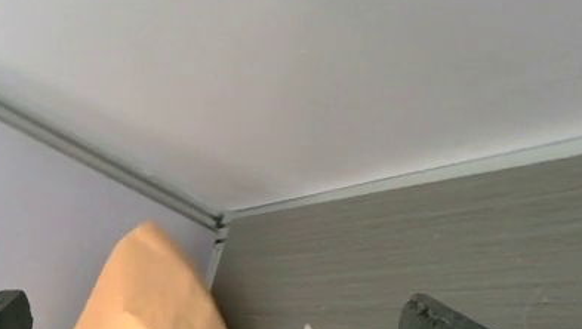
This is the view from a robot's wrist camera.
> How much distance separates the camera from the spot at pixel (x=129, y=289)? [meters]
The distance between the lens and the spot at pixel (x=129, y=289) is 0.85m.
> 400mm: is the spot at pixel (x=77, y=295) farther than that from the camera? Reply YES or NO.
YES
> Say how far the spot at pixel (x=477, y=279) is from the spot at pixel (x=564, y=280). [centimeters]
distance from the spot at pixel (x=477, y=279) to the spot at pixel (x=564, y=280) is roughly 9cm
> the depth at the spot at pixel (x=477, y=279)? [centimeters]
From the lens, the spot at pixel (x=477, y=279) is about 66cm away.
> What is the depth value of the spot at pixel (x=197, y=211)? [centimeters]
The distance between the lens and the spot at pixel (x=197, y=211) is 112cm.
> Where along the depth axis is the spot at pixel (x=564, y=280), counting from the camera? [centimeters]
The distance from the camera to the spot at pixel (x=564, y=280) is 59cm.
